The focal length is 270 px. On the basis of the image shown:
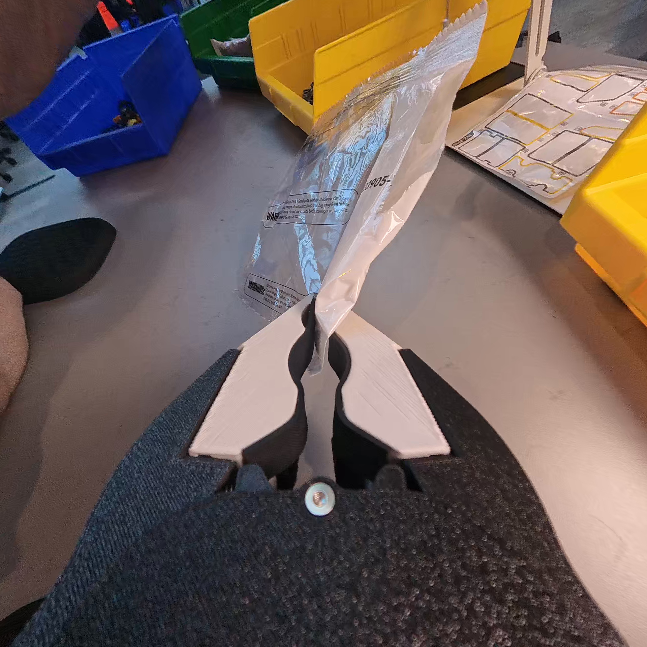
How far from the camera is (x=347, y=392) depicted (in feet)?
0.259

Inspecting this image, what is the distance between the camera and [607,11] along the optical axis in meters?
1.699

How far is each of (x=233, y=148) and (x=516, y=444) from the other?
19.27 inches

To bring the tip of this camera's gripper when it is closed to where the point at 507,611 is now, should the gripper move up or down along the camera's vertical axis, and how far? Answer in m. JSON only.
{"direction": "down", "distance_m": 0.056}

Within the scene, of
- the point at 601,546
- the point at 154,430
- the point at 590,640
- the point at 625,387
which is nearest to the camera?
the point at 590,640

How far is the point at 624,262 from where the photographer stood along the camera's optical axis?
0.152m

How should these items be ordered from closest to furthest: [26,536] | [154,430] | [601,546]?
1. [154,430]
2. [601,546]
3. [26,536]

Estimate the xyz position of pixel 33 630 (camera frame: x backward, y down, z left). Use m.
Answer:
(-0.040, 0.045, 0.043)

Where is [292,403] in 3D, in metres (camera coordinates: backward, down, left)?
(-0.075, 0.022, 0.009)

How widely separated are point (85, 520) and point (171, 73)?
0.640 m

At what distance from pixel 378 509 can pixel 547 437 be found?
0.158m

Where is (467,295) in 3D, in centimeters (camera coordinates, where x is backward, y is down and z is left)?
(-20.7, -2.1, -11.0)

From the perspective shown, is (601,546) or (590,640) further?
(601,546)

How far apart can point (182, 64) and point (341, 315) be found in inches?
26.90

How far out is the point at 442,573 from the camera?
0.043 metres

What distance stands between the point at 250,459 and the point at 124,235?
408mm

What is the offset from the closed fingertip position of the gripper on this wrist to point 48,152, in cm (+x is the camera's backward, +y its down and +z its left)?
(-27.9, -25.8, 43.8)

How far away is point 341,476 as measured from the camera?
0.544ft

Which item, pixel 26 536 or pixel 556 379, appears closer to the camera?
pixel 556 379

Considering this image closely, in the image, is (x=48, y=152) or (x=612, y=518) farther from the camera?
(x=48, y=152)

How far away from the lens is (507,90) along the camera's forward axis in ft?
1.054

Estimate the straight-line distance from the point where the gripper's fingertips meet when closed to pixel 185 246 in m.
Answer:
0.242

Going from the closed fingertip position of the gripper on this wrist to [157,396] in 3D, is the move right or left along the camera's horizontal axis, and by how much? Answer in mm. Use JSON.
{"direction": "left", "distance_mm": 137}

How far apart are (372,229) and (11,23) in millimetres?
349

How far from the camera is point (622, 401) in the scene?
0.154m

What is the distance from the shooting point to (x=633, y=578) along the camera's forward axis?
121 mm

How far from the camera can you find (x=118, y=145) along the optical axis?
1.379 feet
